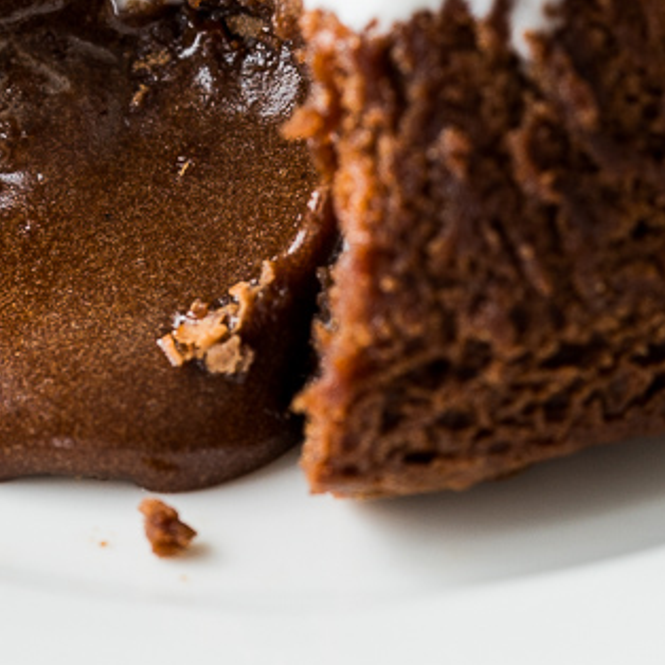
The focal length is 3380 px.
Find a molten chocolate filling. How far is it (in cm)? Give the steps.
Pixel: (94, 248)
Opposite edges: (1, 477), (187, 7)
Size in pixels = sqrt((187 - 1)**2 + (477 - 7)**2) = 505 px
Actual size ~ 2.8 cm
Depth = focal length * actual size / size in pixels = 3380 * 2.8 / 505 = 18.7 cm
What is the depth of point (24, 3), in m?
0.193
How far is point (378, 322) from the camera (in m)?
0.172
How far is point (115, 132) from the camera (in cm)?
19.0
